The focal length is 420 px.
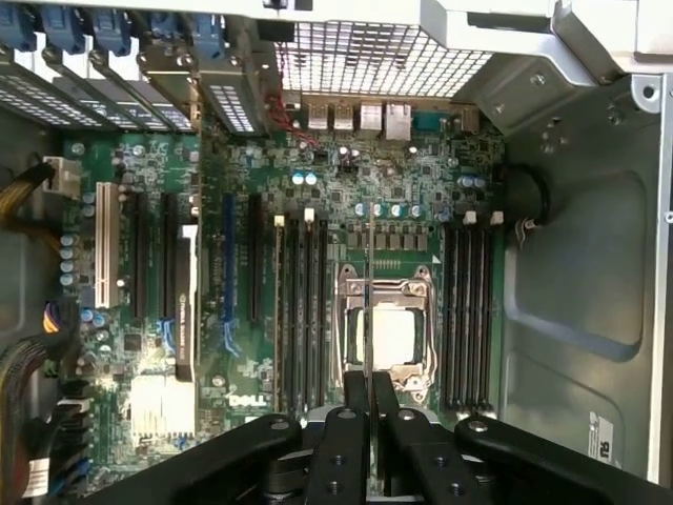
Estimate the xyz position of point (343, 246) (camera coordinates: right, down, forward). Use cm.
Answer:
(0.6, -0.8, 30.5)

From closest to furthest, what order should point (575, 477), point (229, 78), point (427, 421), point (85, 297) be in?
1. point (575, 477)
2. point (427, 421)
3. point (229, 78)
4. point (85, 297)

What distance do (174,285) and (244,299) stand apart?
50mm

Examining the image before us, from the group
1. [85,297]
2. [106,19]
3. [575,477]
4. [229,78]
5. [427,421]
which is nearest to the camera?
[575,477]

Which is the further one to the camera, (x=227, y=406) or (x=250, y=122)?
(x=227, y=406)

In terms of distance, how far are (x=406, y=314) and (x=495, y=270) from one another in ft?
0.254

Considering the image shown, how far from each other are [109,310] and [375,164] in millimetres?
220

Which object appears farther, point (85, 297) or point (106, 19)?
point (85, 297)

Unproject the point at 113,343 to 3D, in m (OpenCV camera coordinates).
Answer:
(-0.160, 0.062, 0.295)

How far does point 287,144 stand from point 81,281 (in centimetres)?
17.6

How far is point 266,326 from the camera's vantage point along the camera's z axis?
303 millimetres

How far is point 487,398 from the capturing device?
0.312m

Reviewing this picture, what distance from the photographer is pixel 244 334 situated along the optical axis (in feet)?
0.992

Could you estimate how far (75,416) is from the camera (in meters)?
0.285

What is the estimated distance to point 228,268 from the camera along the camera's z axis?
0.295 metres

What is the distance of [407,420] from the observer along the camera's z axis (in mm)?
107

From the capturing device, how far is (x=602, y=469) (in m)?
0.082

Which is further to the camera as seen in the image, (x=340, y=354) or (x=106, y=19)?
(x=340, y=354)

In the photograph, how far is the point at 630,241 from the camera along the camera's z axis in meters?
0.184

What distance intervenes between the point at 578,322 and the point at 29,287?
337 millimetres

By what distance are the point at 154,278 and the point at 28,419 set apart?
4.66 inches

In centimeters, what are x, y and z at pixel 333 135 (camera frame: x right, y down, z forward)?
(-0.1, -8.9, 30.1)

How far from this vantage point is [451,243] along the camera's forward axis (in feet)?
1.012
